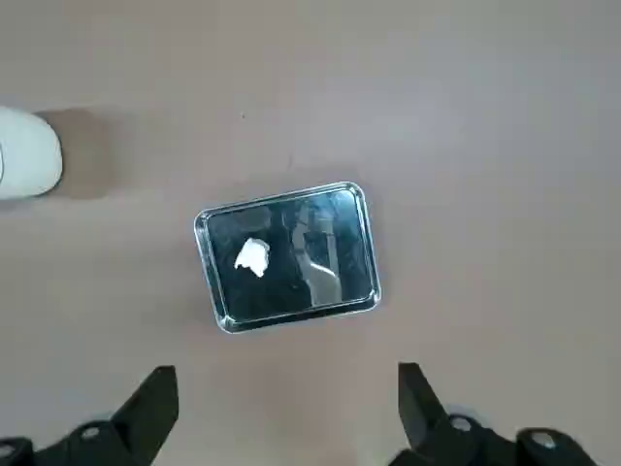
sensor-to-surface at <426, 185> distance:
571 millimetres
measured depth of the surface at <201, 116>:
570 millimetres
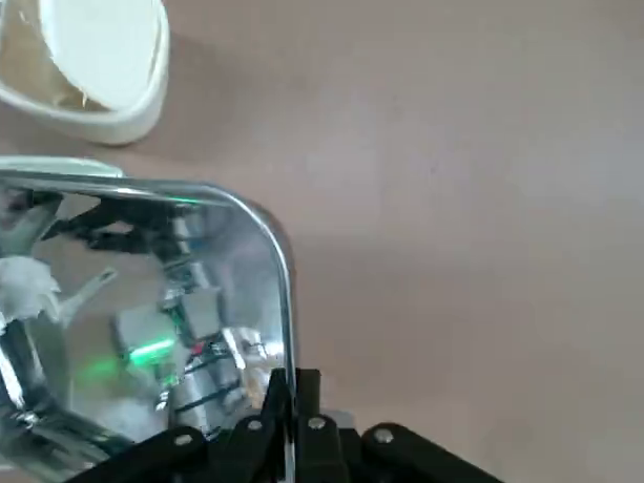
sensor-to-surface at <396, 373> distance:
570 millimetres
measured depth of the surface at <37, 140>:
410 millimetres
